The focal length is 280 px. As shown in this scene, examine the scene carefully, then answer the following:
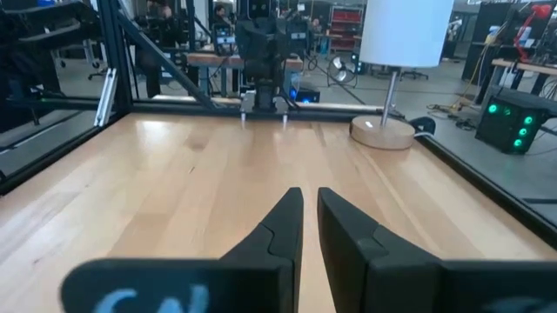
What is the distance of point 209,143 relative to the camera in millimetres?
583

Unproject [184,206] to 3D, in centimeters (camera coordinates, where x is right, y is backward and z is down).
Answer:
(-12.7, -38.3, 6.9)

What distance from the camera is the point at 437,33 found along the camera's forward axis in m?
0.52

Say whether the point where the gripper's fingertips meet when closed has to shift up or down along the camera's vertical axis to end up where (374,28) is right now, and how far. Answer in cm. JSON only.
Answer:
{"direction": "up", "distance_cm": 26.9}

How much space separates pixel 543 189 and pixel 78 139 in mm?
3024

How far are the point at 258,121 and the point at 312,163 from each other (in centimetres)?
25.5

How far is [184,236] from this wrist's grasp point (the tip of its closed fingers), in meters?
0.26

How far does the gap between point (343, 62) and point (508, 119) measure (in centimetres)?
255.9

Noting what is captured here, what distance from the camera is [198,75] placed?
206.9cm

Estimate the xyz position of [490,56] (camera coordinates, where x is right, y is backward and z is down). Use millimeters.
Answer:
(2674, -3535, -1256)

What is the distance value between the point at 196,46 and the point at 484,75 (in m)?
3.65

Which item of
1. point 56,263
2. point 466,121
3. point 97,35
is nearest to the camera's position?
point 56,263

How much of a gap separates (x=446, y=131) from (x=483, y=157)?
69.5 cm

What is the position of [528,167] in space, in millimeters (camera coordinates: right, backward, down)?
(2310, -2588, 108)

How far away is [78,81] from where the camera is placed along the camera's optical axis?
359.7 cm

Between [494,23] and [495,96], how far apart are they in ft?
4.12

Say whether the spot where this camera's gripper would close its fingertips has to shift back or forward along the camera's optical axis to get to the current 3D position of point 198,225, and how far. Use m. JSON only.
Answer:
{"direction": "forward", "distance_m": 0.240}

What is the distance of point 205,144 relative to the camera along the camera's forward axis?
0.57m

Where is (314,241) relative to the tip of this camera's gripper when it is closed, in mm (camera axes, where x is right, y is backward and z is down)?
(33, -229, 84)

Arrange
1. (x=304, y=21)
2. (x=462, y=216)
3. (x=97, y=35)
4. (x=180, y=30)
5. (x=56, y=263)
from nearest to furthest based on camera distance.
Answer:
(x=56, y=263) → (x=462, y=216) → (x=304, y=21) → (x=97, y=35) → (x=180, y=30)

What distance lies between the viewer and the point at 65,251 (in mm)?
296

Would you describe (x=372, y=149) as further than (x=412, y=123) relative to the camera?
No

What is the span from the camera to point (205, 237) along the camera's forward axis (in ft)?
1.08

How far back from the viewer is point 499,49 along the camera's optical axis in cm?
333.3

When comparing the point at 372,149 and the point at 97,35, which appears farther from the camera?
the point at 97,35

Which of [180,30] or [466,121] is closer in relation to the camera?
[180,30]

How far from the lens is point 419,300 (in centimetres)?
4.2
